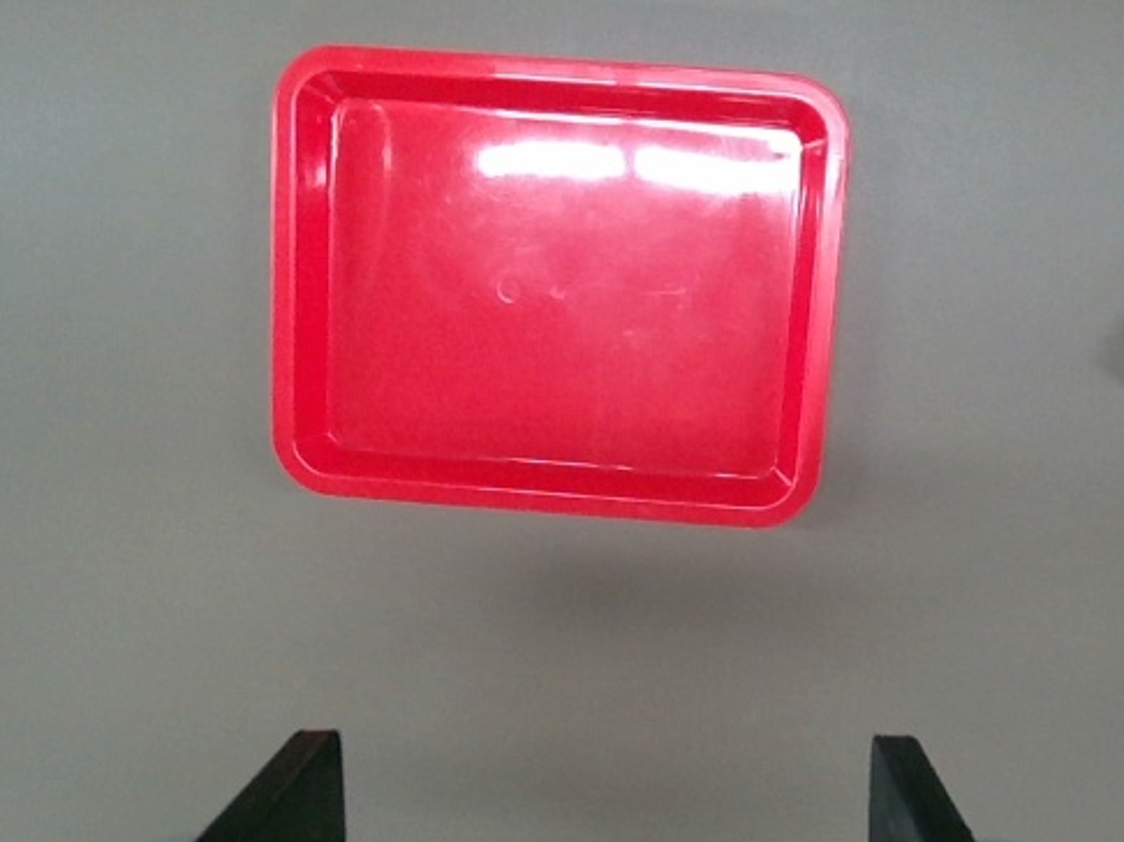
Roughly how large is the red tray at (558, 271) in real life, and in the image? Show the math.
Physical span ~ 32.9 cm
Edges: (273, 265), (833, 305)
Span in the image = sqrt((833 - 273)**2 + (305 - 265)**2) = 561 px
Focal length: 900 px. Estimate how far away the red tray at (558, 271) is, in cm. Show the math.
Depth = focal length * physical span / span in the image = 900 * 32.9 / 561 = 52.8 cm
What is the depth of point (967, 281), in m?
0.55
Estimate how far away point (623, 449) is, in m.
0.57
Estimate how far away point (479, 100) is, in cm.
53.0
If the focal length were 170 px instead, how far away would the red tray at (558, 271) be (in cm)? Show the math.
Depth = focal length * physical span / span in the image = 170 * 32.9 / 561 = 10.0 cm
